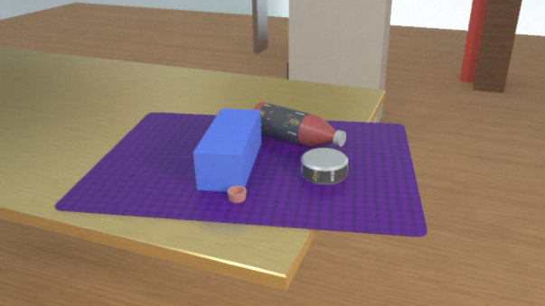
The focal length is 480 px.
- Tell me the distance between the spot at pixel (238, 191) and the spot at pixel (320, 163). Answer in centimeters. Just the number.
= 15.2
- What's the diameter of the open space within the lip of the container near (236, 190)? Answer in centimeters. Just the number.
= 2.5
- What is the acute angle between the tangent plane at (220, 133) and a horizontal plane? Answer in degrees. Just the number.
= 0
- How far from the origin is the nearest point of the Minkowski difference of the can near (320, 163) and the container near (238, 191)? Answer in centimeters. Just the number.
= 11.4
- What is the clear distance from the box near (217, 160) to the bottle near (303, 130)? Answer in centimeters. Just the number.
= 1.8
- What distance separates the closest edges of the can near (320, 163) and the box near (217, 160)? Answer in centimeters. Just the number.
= 9.3
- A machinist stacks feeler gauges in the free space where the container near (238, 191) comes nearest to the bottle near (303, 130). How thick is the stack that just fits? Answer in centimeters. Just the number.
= 19.5
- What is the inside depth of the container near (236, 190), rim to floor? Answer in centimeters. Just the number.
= 1.2
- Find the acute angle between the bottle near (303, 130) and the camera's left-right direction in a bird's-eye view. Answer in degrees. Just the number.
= 36
